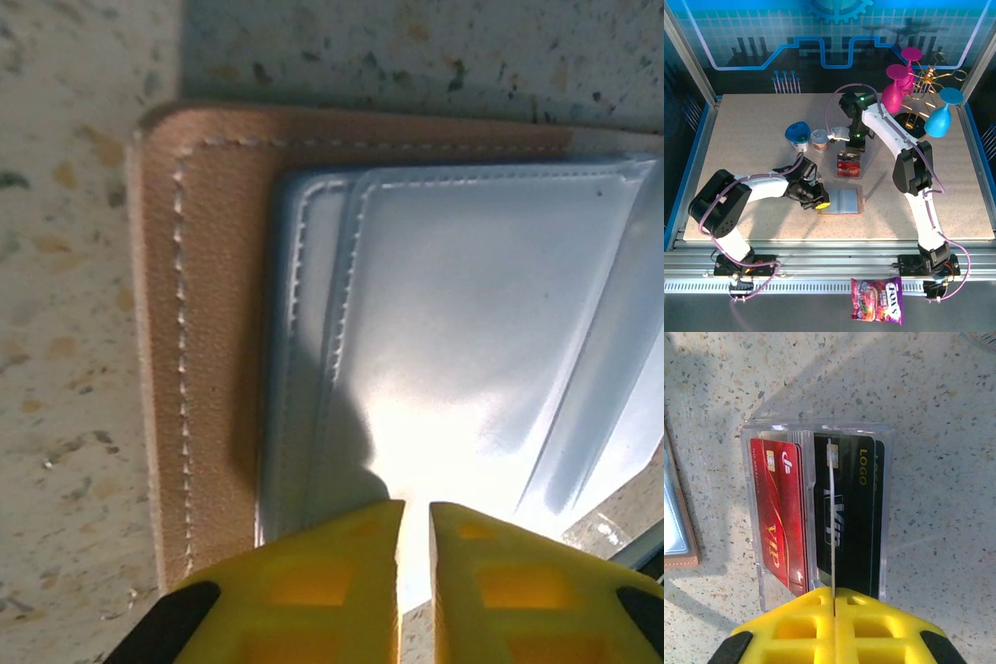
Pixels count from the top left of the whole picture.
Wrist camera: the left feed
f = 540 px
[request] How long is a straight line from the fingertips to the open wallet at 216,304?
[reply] The distance from the fingertips to the open wallet at 216,304 is 56 millimetres.
